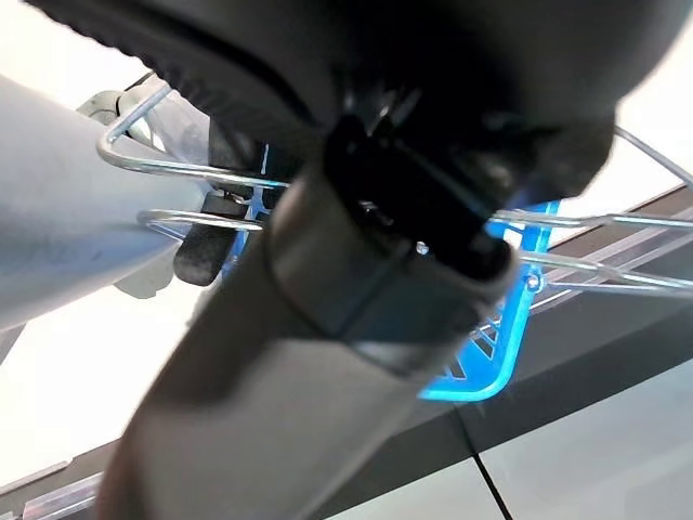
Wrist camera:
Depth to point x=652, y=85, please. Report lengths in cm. 49.7 centimetres.
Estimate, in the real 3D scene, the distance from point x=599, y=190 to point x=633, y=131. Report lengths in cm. 10.0 centimetres.
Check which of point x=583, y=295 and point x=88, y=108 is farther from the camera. Point x=583, y=295.
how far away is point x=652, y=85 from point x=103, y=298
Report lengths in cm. 91.7 centimetres.
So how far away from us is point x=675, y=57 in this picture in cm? 48.5 centimetres.
